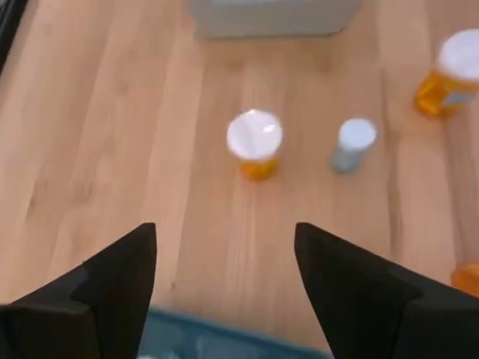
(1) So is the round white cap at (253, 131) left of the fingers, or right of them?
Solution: right
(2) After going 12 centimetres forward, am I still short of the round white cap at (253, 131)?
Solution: Yes
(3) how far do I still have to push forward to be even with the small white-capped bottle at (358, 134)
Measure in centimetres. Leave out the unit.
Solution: 15.2
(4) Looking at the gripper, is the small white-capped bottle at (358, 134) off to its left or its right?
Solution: right
